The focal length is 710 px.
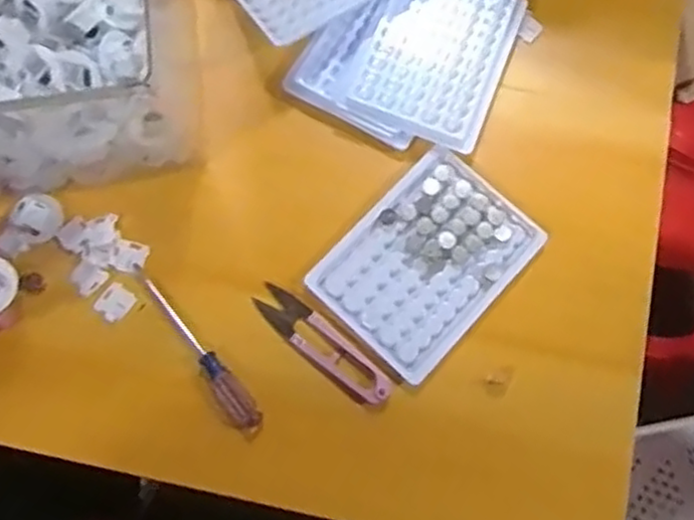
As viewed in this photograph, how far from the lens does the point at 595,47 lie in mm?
488

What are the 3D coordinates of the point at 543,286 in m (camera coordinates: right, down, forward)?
(0.124, 0.017, 0.438)

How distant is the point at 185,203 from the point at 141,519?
26.1cm

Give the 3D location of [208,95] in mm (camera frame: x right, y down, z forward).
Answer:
(-94, -114, 490)

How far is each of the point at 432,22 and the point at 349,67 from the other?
0.067m

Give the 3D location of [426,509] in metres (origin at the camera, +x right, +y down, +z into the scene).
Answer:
(0.048, 0.146, 0.423)

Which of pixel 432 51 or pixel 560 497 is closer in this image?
pixel 560 497

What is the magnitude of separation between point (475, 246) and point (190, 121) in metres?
0.209

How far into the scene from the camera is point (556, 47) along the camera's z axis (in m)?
0.488

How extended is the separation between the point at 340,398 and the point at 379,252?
0.094 metres

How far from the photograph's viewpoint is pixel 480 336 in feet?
1.437

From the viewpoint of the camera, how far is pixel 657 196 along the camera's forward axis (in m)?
0.451

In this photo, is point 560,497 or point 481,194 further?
point 481,194

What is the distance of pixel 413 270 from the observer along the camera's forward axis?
453 mm

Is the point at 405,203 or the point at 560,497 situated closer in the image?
the point at 560,497

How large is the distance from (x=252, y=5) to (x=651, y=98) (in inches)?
11.39

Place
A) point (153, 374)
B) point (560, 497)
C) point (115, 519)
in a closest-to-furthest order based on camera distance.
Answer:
point (560, 497) → point (153, 374) → point (115, 519)

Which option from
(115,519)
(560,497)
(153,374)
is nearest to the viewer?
(560,497)

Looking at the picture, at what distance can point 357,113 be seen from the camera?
1.536 ft

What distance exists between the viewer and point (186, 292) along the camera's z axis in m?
0.464

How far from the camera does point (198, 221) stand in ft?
1.561

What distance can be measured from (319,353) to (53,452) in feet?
0.545

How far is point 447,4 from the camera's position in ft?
1.565
